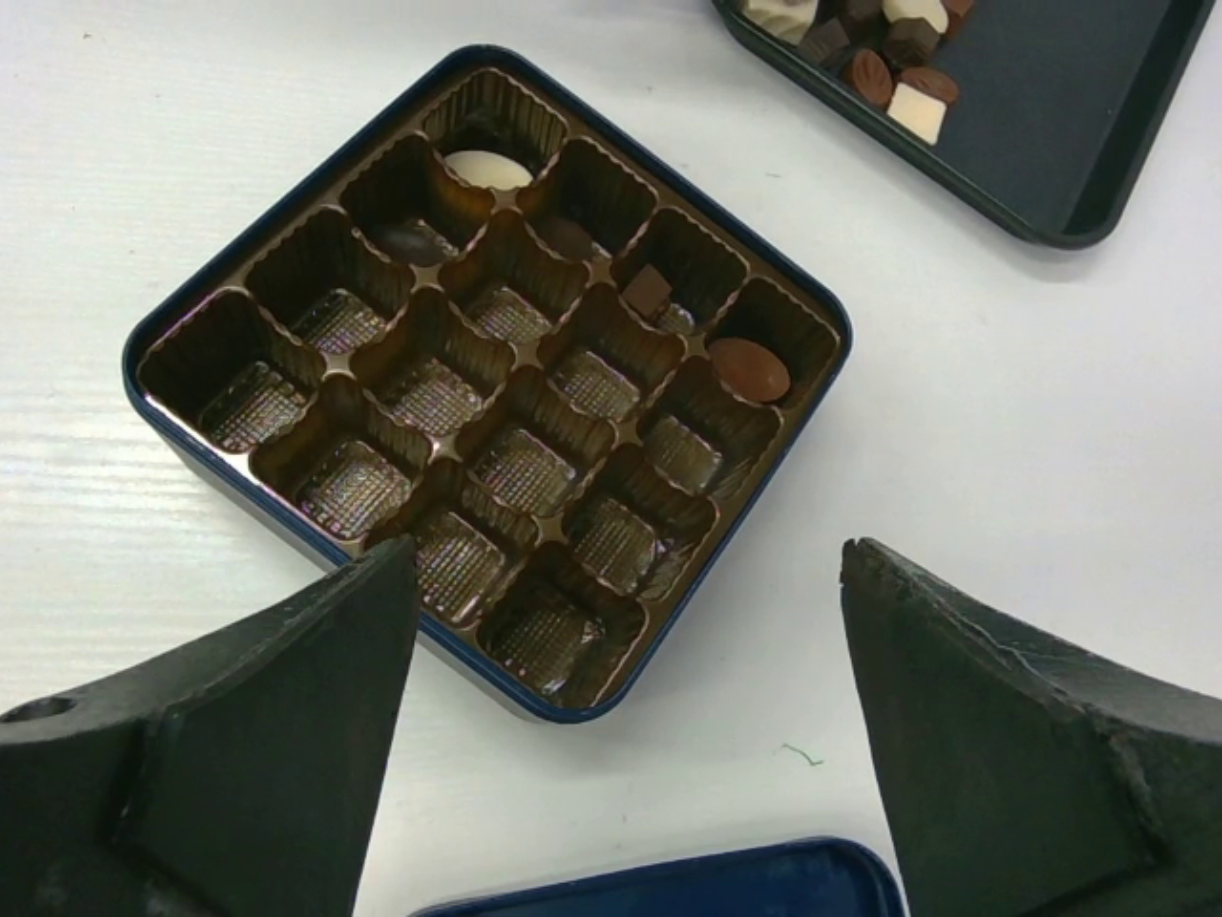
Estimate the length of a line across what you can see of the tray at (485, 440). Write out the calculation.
True size ≈ 18.1 cm
Opposite edges: (282, 205), (725, 539)
Size in the image = sqrt((725 - 282)^2 + (539 - 205)^2) = 555 px
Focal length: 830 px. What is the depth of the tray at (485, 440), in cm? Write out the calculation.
Distance = focal length * true size / size in the image = 830 * 18.1 / 555 = 27.1 cm
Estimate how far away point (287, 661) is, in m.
0.093
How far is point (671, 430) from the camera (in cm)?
33.2
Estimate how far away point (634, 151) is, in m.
0.306
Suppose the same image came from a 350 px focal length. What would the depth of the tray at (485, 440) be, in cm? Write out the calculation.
Distance = focal length * true size / size in the image = 350 * 18.1 / 555 = 11.4 cm
